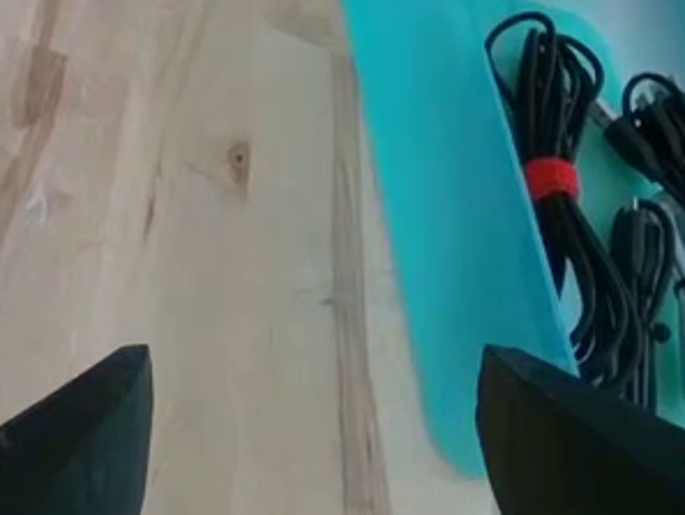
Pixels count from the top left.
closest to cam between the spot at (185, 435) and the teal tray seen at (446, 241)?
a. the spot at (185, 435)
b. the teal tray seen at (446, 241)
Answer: a. the spot at (185, 435)
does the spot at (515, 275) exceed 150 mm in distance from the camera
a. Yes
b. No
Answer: a. Yes
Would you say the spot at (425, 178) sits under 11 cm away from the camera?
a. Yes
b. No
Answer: b. No
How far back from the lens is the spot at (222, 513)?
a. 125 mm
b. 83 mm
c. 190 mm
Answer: c. 190 mm
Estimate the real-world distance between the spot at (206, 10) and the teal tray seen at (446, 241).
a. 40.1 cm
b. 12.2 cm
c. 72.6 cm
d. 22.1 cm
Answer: b. 12.2 cm
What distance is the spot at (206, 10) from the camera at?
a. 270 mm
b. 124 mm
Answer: a. 270 mm
